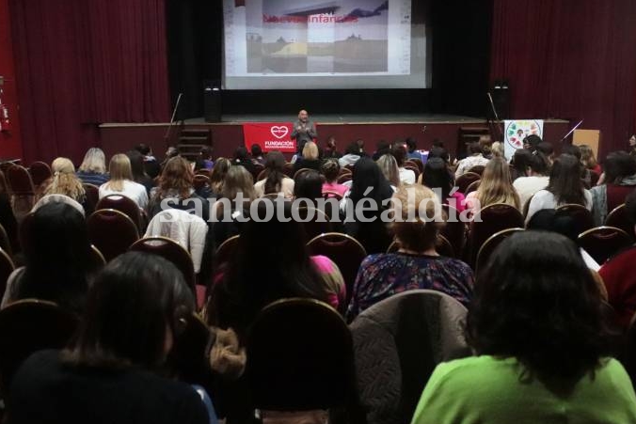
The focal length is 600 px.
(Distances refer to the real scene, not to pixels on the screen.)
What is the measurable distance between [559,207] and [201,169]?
4.72m

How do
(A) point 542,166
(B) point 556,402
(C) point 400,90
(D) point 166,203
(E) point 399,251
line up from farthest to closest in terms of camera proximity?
(C) point 400,90, (A) point 542,166, (D) point 166,203, (E) point 399,251, (B) point 556,402

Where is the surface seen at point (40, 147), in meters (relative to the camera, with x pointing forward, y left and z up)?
(12.47, 5.77, 1.35)

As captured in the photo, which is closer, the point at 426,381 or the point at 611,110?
the point at 426,381

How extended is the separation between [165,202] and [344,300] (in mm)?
1838

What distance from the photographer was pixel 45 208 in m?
2.22

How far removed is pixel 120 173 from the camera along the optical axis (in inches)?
193

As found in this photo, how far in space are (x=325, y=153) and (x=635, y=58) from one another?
7168mm

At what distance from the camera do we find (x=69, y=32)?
1210cm

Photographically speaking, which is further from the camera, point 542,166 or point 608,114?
point 608,114

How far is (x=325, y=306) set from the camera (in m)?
2.07

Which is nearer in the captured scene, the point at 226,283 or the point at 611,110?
the point at 226,283

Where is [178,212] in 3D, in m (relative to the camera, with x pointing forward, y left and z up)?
(3.70, 0.86, -0.01)

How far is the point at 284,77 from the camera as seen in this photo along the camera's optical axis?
14.2 meters

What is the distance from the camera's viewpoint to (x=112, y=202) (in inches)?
176

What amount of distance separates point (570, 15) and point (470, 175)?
25.7 feet

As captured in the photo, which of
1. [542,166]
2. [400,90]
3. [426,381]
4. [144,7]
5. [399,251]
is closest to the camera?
[426,381]

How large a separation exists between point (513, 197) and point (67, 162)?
11.7 feet

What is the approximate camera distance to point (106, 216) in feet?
12.7

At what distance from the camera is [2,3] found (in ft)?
37.7

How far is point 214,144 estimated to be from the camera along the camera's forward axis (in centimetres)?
1221

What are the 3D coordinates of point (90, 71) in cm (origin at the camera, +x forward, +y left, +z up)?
(1230, 468, 289)

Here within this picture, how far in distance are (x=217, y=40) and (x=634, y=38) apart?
917 centimetres
